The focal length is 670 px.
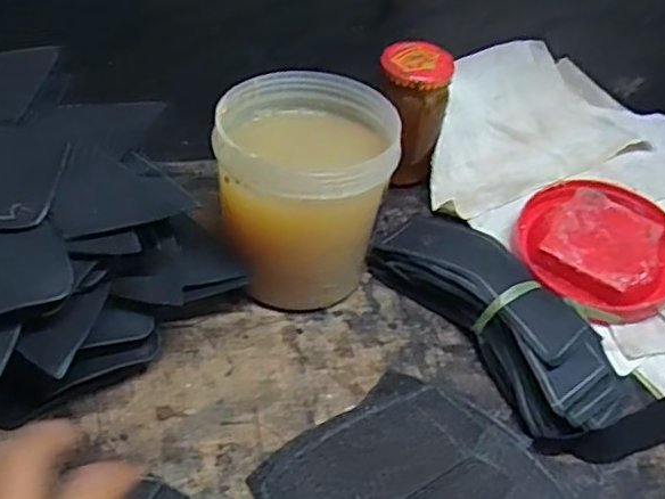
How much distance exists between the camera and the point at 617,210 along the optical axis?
0.532 metres

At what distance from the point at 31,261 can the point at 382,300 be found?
247mm

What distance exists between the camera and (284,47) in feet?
1.995

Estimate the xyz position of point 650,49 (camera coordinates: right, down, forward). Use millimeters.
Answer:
(297, -187, 642)

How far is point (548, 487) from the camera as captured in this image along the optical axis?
0.371 metres

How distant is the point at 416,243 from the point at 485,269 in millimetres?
55

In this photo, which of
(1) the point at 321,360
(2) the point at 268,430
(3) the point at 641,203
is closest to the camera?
(2) the point at 268,430

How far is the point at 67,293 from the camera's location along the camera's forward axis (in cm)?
36.6

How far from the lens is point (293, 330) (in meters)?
0.468

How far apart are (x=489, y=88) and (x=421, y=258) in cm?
23.7

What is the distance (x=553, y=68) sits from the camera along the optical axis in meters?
0.649

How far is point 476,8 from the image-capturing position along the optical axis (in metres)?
0.588

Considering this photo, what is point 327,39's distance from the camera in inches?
23.57

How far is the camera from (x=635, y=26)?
0.626 metres

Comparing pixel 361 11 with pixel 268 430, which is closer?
pixel 268 430

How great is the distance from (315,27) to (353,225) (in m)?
0.241

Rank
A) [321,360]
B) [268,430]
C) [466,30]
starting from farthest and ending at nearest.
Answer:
[466,30] → [321,360] → [268,430]

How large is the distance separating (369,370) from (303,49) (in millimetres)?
310

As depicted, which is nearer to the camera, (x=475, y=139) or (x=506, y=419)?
(x=506, y=419)

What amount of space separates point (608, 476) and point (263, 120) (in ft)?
1.053

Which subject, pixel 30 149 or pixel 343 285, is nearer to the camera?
pixel 30 149

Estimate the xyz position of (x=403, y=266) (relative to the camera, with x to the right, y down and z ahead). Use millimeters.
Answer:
(52, 12, 494)

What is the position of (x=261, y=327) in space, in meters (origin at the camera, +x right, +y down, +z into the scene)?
(-0.050, 0.055, 0.468)
